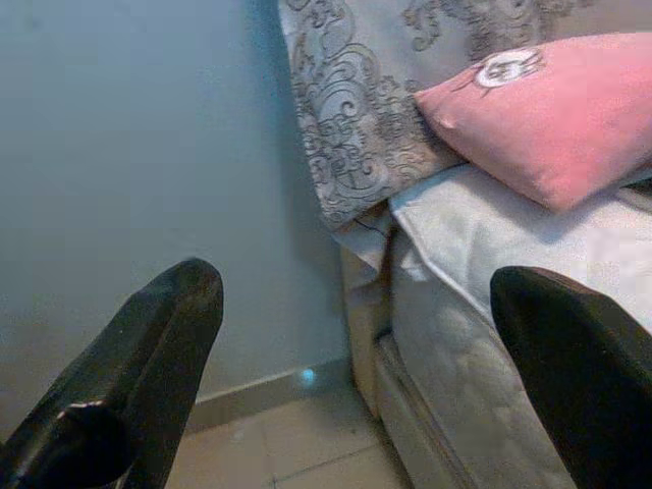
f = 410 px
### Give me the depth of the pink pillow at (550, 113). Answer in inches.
16.9 inches.

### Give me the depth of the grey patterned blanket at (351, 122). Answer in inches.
21.2 inches.

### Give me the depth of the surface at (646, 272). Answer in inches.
13.4 inches.

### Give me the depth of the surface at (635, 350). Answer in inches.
2.6 inches.

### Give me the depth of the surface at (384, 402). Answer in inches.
31.1 inches.

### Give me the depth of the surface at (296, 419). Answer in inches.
36.1 inches.

